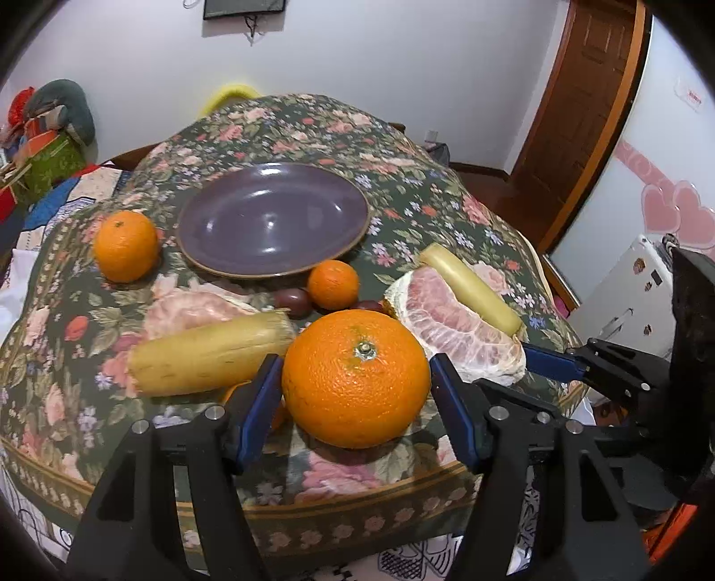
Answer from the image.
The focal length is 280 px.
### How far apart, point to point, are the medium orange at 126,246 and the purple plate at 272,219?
Approximately 14.7 centimeters.

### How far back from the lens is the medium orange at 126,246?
Approximately 16.1 centimeters.

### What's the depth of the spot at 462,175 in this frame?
Approximately 189.6 centimeters.

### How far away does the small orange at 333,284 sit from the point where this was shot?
Approximately 18.5 centimeters.

